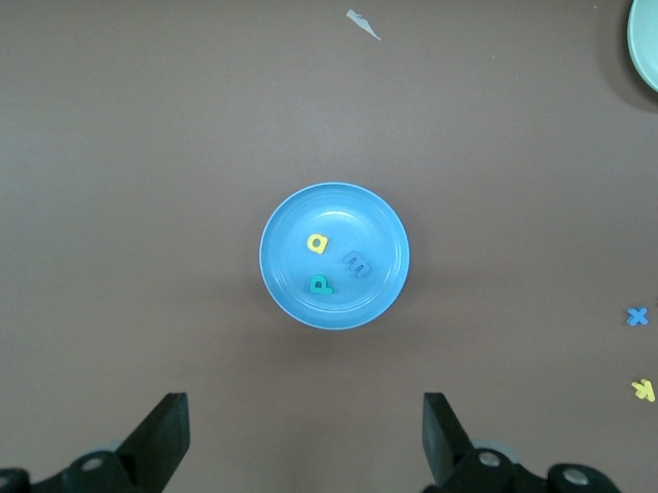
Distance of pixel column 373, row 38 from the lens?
roughly 0.515 m
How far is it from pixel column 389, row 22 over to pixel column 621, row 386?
roughly 0.605 m
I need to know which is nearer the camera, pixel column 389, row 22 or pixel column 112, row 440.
pixel column 389, row 22
